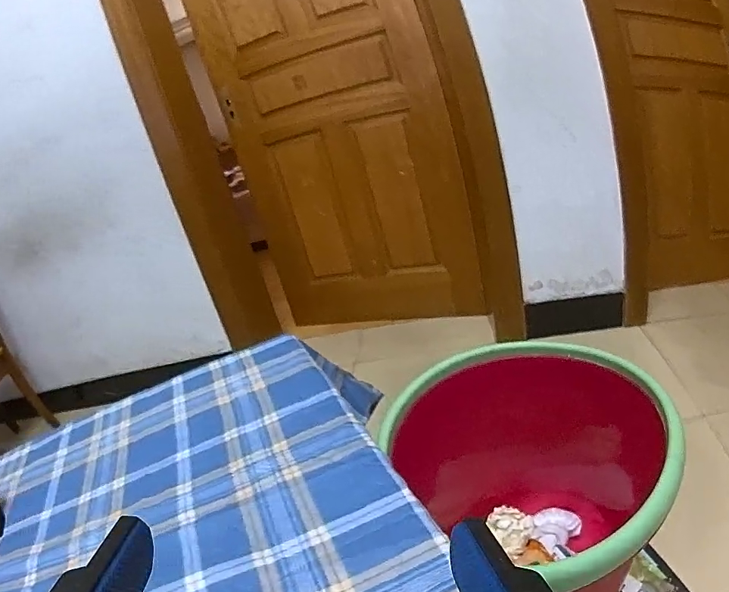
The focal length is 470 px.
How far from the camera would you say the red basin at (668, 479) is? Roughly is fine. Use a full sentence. The red basin at (668, 479) lies at roughly 24 cm from the camera.
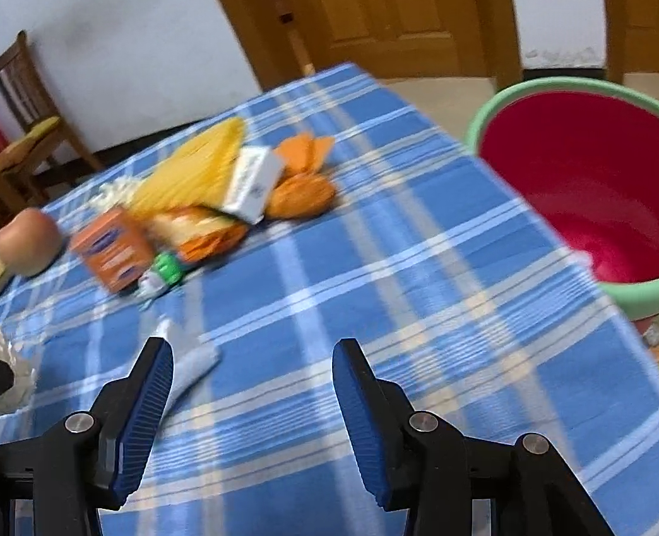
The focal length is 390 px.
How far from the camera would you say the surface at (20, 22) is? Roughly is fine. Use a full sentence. The surface at (20, 22) lies at roughly 110 cm from the camera.
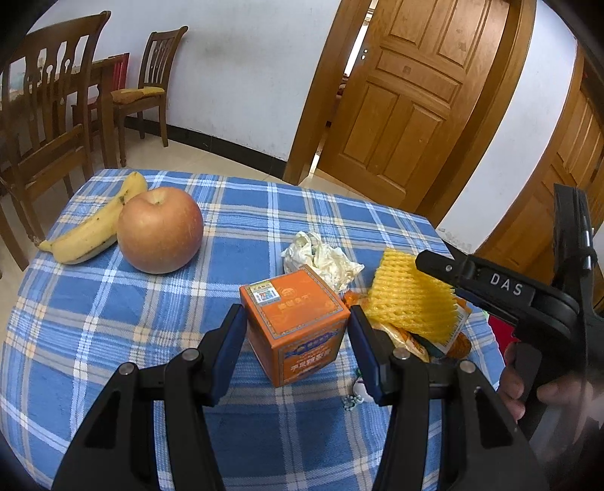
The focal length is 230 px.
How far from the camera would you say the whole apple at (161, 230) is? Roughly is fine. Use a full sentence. The whole apple at (161, 230) lies at roughly 14 cm from the camera.
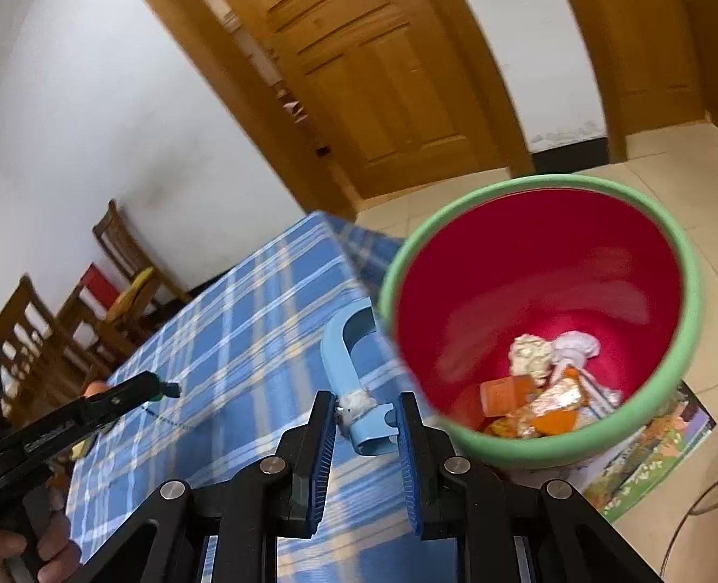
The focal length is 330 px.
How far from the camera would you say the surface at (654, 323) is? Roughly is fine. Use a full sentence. The surface at (654, 323) lies at roughly 20 cm from the camera.
